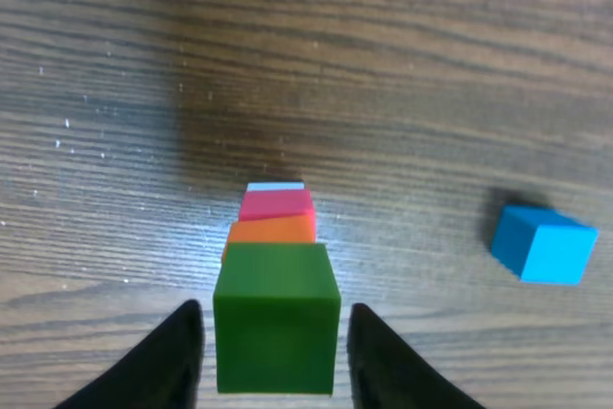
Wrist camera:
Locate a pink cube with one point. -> (276,205)
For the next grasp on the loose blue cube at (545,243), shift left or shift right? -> right
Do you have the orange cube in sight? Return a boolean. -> true
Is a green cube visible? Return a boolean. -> true
